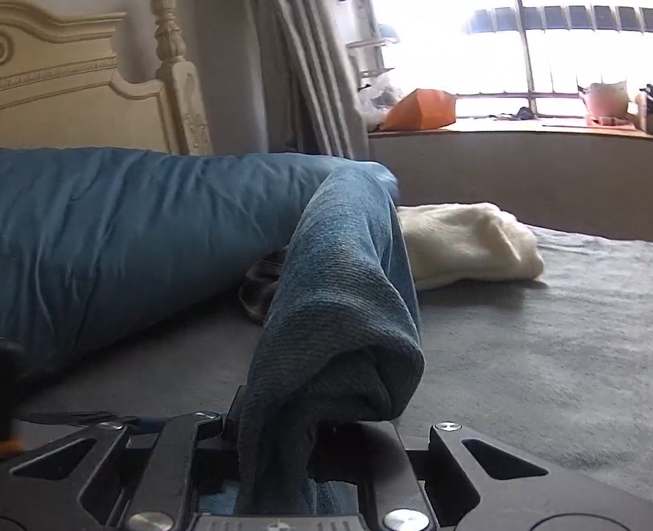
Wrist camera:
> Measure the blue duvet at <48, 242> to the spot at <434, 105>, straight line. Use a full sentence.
Measured point to point, the blue duvet at <48, 242> and the spot at <434, 105> are 146.0 centimeters apart.
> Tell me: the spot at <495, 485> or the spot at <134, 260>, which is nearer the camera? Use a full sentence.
Weighing the spot at <495, 485> against the spot at <134, 260> for camera distance, the nearer is the spot at <495, 485>.
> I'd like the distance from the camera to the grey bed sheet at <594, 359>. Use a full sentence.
The picture puts the grey bed sheet at <594, 359> at a depth of 38.6 centimeters.
